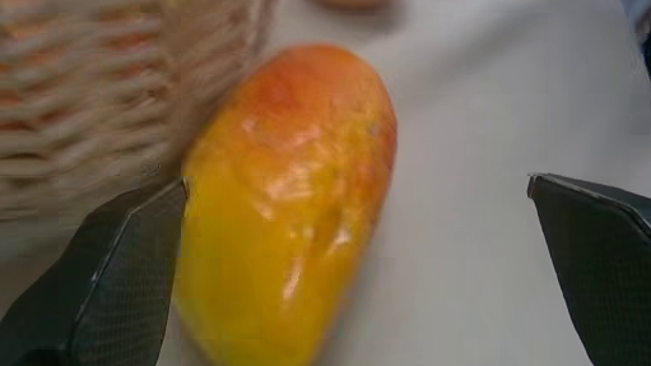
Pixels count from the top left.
The mango @ (x=287, y=174) width? Round it.
approx. 5 cm
Find the distance between the mango @ (x=287, y=174) and the camera. Round it.
approx. 12 cm
